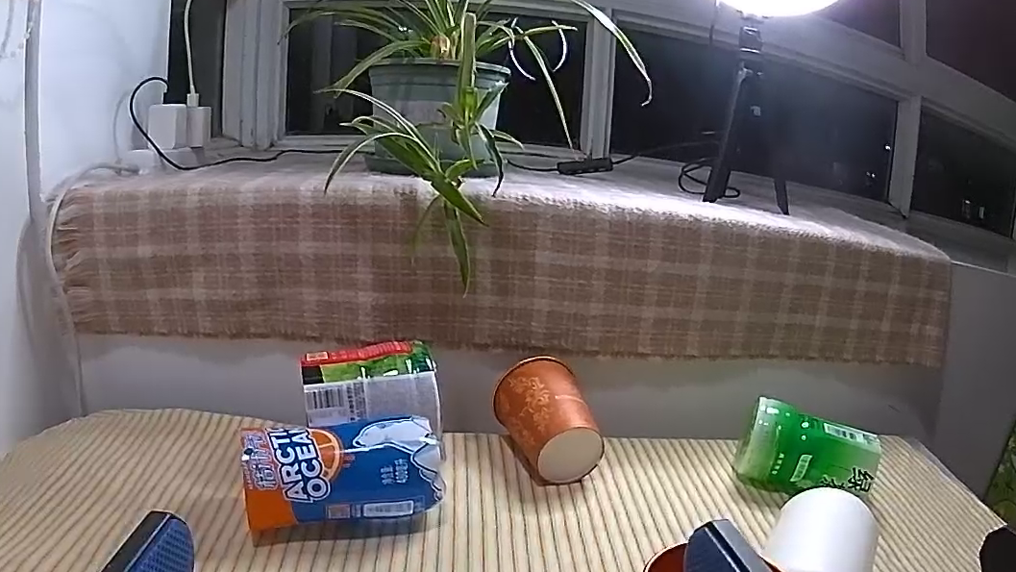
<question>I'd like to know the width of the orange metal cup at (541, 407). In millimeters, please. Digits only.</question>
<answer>59</answer>
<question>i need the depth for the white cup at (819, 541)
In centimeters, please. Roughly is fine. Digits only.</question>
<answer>25</answer>
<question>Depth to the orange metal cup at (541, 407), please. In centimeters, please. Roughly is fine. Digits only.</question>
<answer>42</answer>
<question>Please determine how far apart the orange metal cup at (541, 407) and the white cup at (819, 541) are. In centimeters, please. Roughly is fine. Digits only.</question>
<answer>22</answer>
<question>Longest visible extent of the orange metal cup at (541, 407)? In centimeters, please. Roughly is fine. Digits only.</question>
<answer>10</answer>
